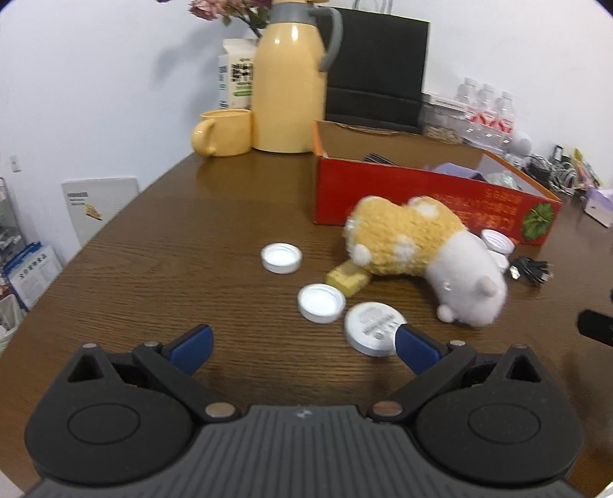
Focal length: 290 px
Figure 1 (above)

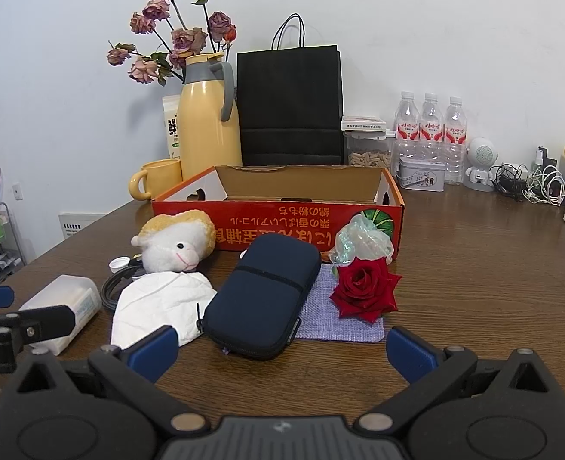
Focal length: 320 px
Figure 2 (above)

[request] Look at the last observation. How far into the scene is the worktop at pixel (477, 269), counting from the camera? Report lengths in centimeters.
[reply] roughly 34.8 cm
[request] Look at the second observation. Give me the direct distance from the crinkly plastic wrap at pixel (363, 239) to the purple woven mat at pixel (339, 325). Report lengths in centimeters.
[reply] roughly 10.0 cm
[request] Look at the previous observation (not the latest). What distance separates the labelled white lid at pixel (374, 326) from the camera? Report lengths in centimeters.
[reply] roughly 17.4 cm
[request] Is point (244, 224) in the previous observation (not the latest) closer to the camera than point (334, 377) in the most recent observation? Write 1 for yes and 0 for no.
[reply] 0
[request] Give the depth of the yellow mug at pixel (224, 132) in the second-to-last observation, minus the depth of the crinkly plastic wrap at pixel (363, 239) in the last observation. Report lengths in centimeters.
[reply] 12.8 cm
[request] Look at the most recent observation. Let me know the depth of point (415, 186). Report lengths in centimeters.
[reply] roughly 67.9 cm
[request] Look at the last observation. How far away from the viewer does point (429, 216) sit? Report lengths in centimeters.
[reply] roughly 52.5 cm
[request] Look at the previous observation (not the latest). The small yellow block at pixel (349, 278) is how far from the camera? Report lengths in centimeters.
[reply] roughly 20.7 cm
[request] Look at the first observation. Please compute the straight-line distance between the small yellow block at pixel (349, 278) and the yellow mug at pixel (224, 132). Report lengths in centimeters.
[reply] roughly 37.7 cm
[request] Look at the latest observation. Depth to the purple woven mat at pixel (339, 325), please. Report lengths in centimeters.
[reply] roughly 26.2 cm
